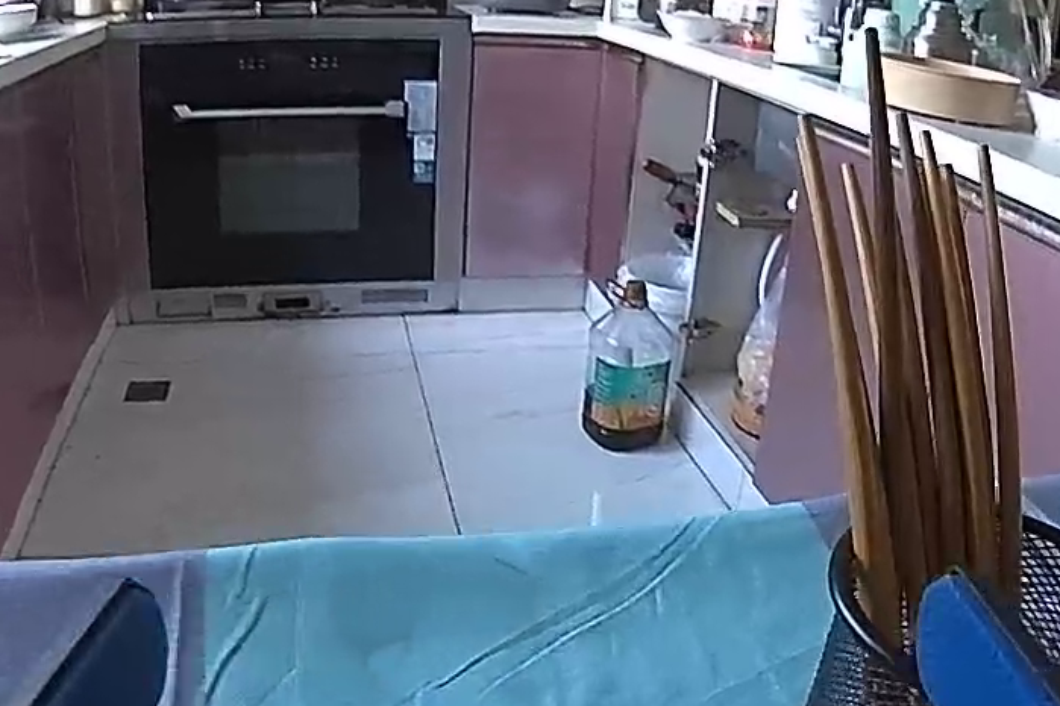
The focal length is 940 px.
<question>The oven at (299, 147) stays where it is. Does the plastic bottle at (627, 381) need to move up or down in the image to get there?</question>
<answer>up</answer>
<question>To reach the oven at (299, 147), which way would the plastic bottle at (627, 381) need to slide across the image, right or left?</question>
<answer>left</answer>
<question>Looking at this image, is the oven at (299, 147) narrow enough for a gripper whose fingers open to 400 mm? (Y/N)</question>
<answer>N</answer>
